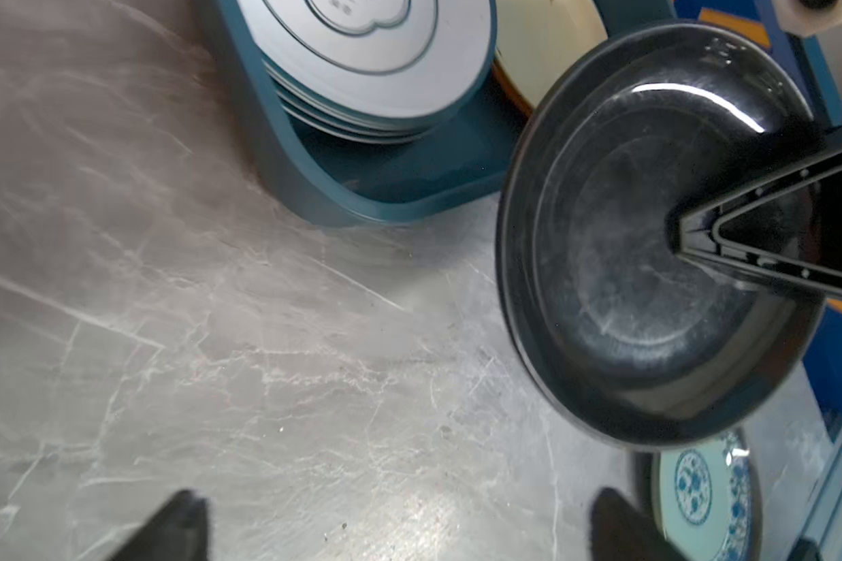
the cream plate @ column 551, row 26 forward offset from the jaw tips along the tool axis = 35 cm
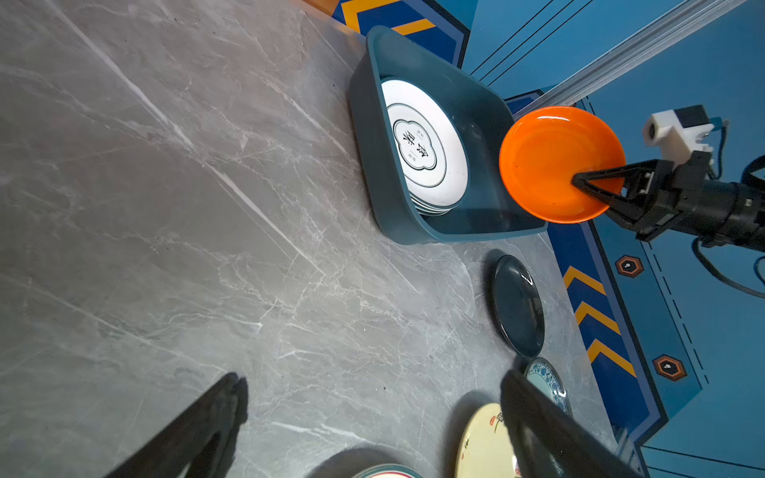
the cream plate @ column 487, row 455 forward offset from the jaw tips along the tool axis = 11 cm
